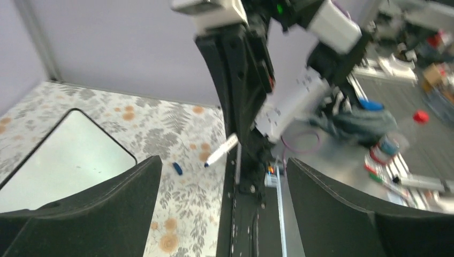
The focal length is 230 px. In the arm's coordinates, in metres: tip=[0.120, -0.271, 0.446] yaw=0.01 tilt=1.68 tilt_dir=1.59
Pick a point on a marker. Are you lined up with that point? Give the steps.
Marker: pixel (231, 143)
Spot straight below the gripper: below the picture
Gap right in the picture ≈ 0.014 m
Gap up in the picture ≈ 0.078 m
Picture right, in the arm's axes = (cos(yaw), sin(yaw)) = (cos(0.01), sin(0.01)) = (1.000, 0.010)
Picture up, in the arm's axes = (-sin(yaw), cos(yaw)) = (-0.010, 1.000)
Move = gap right × picture right + gap up × picture up = 0.014 × (1.000, 0.010) + 0.078 × (-0.010, 1.000) = (0.013, 0.078) m
Target = tip + move = (0.120, -0.271) + (0.013, 0.078) = (0.133, -0.193) m
Length of the move = √(0.013² + 0.078²) = 0.079 m
Lined up (within 0.02 m)? 0.079 ≥ 0.02, so no
